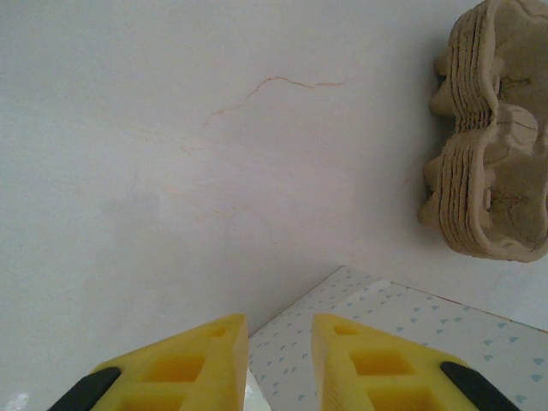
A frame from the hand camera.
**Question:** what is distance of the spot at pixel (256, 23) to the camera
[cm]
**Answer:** ~26.0 centimetres

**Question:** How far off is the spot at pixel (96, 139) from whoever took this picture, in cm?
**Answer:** ~21.7 centimetres

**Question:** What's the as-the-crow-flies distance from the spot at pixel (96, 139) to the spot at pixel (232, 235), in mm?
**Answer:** ~112 millimetres

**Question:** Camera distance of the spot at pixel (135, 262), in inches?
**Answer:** ~8.9 inches

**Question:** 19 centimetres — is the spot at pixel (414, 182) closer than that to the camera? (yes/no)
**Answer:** no

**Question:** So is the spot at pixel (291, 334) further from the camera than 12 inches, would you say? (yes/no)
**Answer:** no

